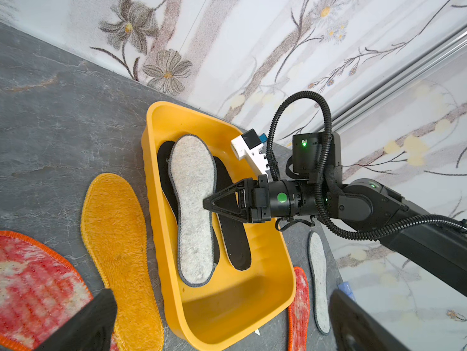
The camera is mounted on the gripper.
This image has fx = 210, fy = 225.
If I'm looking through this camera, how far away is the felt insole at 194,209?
33.0 cm
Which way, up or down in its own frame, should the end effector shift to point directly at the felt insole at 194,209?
down
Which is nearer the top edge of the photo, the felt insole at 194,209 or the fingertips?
the felt insole at 194,209
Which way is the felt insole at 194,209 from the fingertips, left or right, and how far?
left by 4.8 cm
